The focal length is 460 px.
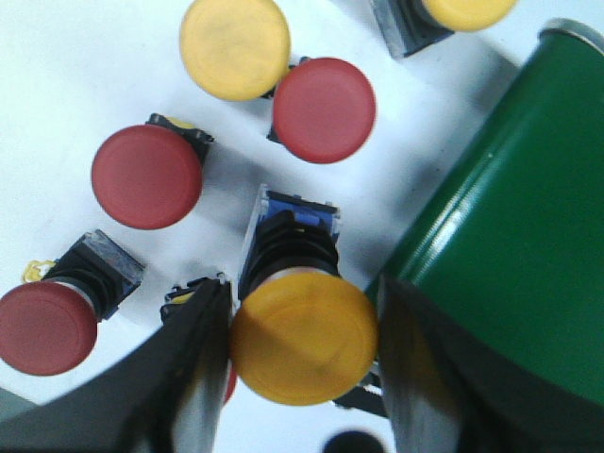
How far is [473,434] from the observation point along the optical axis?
7.0cm

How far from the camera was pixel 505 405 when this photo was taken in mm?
66

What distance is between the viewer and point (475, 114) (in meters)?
0.248

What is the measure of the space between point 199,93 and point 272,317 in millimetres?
153

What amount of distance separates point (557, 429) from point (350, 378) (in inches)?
2.62

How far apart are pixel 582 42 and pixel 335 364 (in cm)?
15.1

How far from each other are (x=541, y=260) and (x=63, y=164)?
0.227 metres

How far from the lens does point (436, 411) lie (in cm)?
8.5

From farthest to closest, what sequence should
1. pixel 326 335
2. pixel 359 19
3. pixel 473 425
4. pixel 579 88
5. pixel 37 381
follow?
1. pixel 37 381
2. pixel 359 19
3. pixel 579 88
4. pixel 326 335
5. pixel 473 425

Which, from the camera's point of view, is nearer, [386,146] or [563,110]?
[563,110]

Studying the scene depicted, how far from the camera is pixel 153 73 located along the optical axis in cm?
23.0

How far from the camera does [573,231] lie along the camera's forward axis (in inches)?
7.58

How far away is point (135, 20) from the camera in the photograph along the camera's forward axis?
0.224 meters

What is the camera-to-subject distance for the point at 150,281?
0.251 m

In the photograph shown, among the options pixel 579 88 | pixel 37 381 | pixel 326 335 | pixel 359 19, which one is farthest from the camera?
pixel 37 381

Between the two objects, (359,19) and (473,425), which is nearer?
(473,425)

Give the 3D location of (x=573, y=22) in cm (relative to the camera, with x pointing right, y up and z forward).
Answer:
(10.2, 6.9, 17.6)

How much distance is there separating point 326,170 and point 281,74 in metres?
0.089

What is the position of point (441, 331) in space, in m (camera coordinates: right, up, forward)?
(0.027, -0.025, 0.092)

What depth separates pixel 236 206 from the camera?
0.247 m

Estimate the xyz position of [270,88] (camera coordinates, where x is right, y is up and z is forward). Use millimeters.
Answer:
(-12, 42, 167)

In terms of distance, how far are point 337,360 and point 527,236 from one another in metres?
0.114

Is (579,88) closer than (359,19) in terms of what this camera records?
Yes
